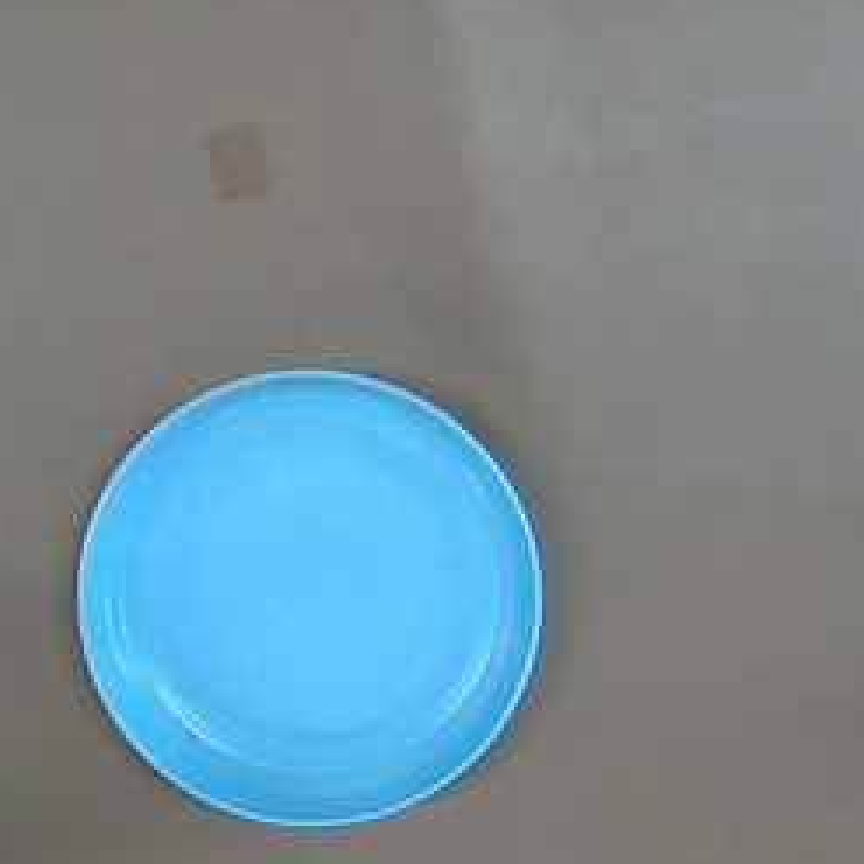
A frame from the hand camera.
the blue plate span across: 19.8 cm
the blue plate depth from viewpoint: 59.6 cm
